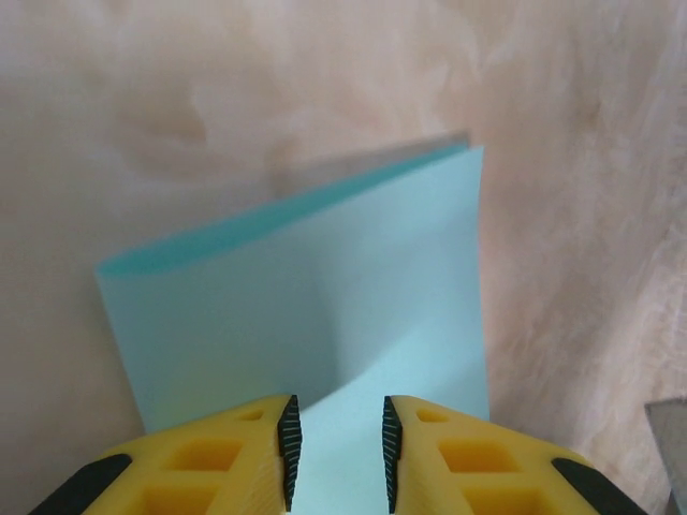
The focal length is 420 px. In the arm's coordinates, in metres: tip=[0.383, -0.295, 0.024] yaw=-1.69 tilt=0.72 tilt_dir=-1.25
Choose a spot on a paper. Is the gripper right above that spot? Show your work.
Paper: at (335, 295)
Going straight down, the gripper lands at: (320, 401)
Gap right in the picture ≈ 0.004 m
Gap up in the picture ≈ 0.026 m
Picture right, in the arm's axes = (cos(yaw), sin(yaw)) = (cos(-1.69), sin(-1.69)) = (-0.119, -0.993)
Picture up, in the arm's axes = (-sin(yaw), cos(yaw)) = (0.993, -0.119)
Move = gap right × picture right + gap up × picture up = 0.004 × (-0.119, -0.993) + 0.026 × (0.993, -0.119) = (0.025, -0.007) m
New position = tip + move = (0.383, -0.295) + (0.025, -0.007) = (0.408, -0.302) m
Length of the move = √(0.025² + (-0.007)²) = 0.026 m
Lined up (within 0.02 m)? 0.026 ≥ 0.02, so no
